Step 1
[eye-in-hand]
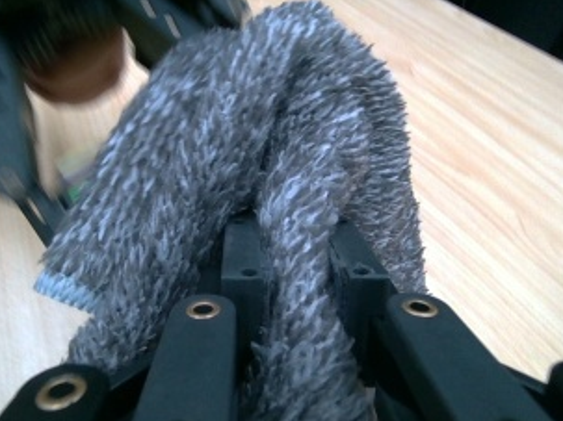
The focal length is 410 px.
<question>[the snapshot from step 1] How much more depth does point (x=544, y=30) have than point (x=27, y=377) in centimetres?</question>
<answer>The distance from the camera to point (x=544, y=30) minus the distance to point (x=27, y=377) comes out to 120 cm.</answer>
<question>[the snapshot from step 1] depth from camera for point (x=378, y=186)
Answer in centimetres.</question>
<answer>From where the picture was taken, point (x=378, y=186) is about 12 cm away.</answer>
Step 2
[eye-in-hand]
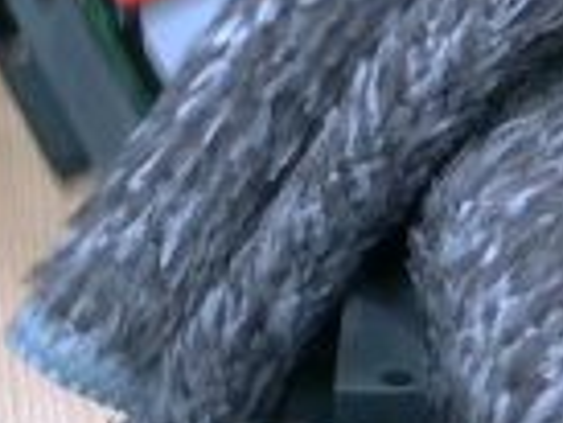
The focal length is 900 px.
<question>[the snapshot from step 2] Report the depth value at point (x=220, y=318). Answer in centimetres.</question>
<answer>Along the camera's viewing axis, point (x=220, y=318) is 8 cm out.</answer>
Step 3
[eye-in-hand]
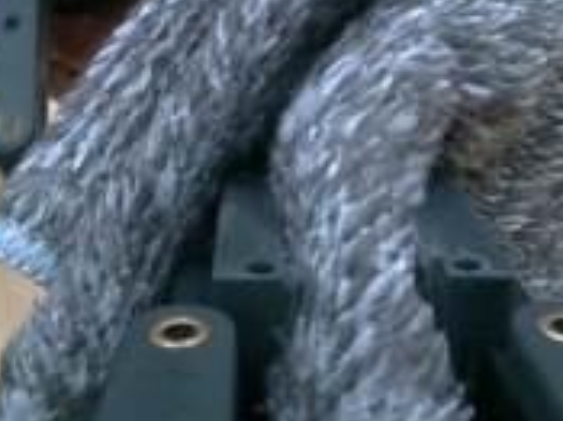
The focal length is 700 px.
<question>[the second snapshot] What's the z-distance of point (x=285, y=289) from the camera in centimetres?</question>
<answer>From where the picture was taken, point (x=285, y=289) is about 8 cm away.</answer>
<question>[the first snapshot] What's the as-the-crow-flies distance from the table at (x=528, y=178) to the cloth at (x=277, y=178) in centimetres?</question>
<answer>The cloth at (x=277, y=178) lies at a distance from the table at (x=528, y=178) of about 29 cm.</answer>
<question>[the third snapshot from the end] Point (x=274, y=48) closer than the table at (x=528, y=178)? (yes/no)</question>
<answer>Yes.</answer>
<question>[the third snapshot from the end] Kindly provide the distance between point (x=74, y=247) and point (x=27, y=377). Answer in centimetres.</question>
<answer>The 3D distance between point (x=74, y=247) and point (x=27, y=377) comes to 13 cm.</answer>
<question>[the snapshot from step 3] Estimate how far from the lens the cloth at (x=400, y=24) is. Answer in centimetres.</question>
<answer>Judging by eye, the cloth at (x=400, y=24) is 8 cm from the camera.</answer>
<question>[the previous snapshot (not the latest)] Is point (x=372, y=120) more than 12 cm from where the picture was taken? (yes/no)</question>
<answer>No.</answer>
